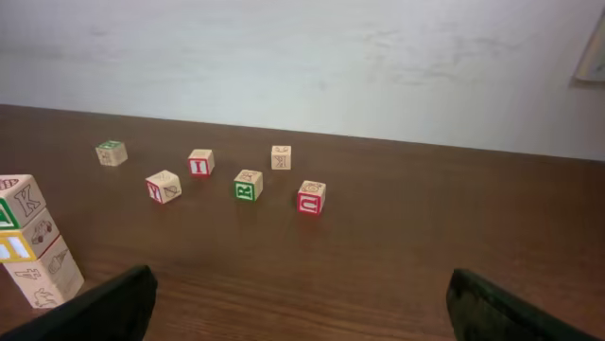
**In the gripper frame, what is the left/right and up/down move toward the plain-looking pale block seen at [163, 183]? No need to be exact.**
18 cm to the left and 11 cm down

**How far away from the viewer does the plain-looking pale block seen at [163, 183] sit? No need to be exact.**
about 40 cm

